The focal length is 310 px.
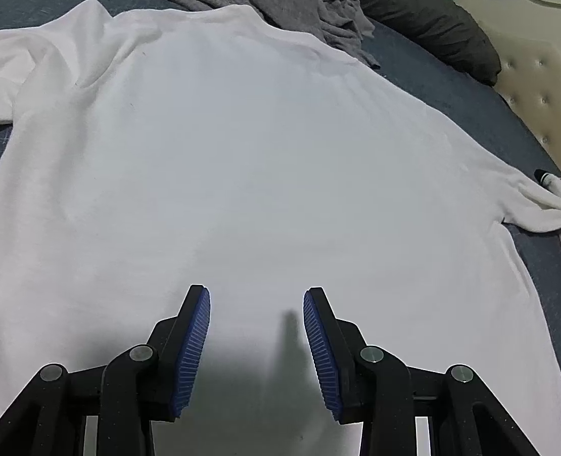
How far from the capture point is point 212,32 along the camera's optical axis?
276mm

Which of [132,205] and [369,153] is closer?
[132,205]

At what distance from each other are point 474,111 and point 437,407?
779mm

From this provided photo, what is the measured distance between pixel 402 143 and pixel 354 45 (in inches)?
10.41

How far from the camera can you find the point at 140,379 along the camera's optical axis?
0.219ft

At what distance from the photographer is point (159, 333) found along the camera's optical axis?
85 mm

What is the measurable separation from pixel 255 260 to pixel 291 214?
4.1 centimetres

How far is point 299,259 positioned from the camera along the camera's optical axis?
0.547 ft

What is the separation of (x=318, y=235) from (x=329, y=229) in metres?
0.01

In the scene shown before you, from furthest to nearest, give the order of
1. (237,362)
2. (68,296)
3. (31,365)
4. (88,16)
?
(88,16)
(237,362)
(68,296)
(31,365)

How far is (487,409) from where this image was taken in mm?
54

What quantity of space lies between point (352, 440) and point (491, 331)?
0.17 meters

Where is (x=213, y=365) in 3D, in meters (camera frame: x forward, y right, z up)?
(0.118, -0.027, -0.057)

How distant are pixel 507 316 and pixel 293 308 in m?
0.23

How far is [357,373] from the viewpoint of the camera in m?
0.08

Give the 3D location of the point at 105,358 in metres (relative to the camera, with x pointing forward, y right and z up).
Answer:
(0.099, -0.066, -0.051)

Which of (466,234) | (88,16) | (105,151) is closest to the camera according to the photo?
(105,151)

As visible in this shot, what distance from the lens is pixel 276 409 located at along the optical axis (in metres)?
0.12

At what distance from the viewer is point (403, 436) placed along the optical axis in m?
0.05

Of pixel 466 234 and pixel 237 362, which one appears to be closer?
pixel 237 362

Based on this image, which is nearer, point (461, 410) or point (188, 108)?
point (461, 410)

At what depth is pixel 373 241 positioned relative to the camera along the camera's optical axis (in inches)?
7.90

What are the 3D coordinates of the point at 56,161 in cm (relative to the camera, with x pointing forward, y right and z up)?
(12.2, -10.9, 3.2)
